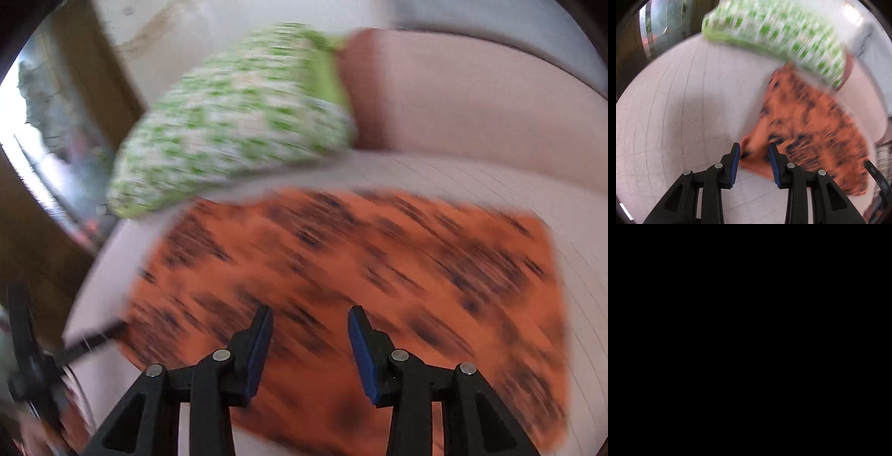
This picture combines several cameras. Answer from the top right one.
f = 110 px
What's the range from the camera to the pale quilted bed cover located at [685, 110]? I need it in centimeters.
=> 13.6
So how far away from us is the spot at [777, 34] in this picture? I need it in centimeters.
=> 19.3
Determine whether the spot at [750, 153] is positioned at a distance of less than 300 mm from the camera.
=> yes
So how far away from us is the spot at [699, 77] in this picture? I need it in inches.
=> 6.8
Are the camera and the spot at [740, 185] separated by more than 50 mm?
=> yes
